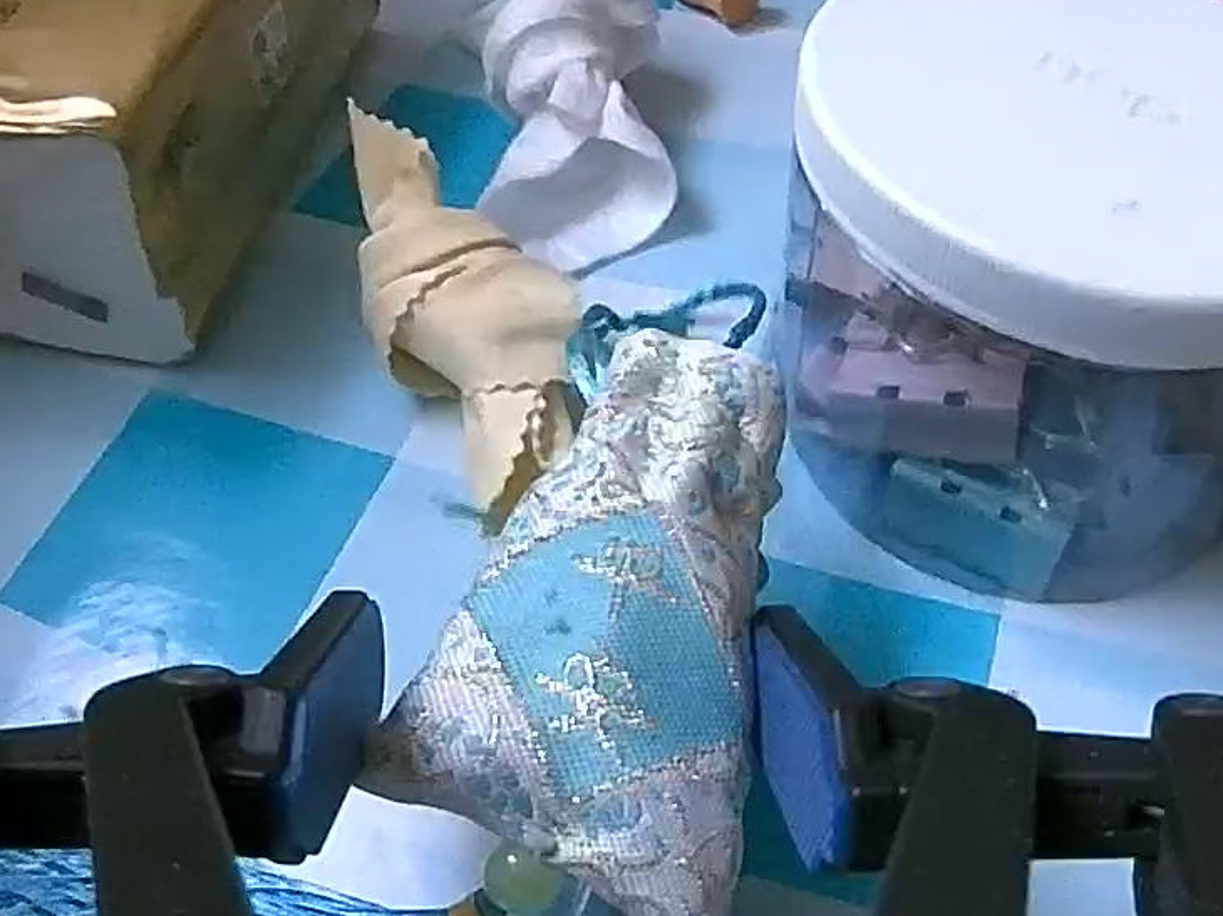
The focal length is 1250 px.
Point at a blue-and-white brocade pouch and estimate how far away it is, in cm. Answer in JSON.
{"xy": [610, 632], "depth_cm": 13.8}
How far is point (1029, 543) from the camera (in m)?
0.187
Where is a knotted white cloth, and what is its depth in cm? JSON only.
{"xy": [577, 96], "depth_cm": 25.9}
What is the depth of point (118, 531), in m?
0.210
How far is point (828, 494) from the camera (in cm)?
21.1
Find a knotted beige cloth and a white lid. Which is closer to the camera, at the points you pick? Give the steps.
Knotted beige cloth: pixel (459, 297), depth ≈ 21.8 cm
White lid: pixel (1079, 263), depth ≈ 15.2 cm
Comparison: 15.2 < 21.8
Closer to the camera: white lid
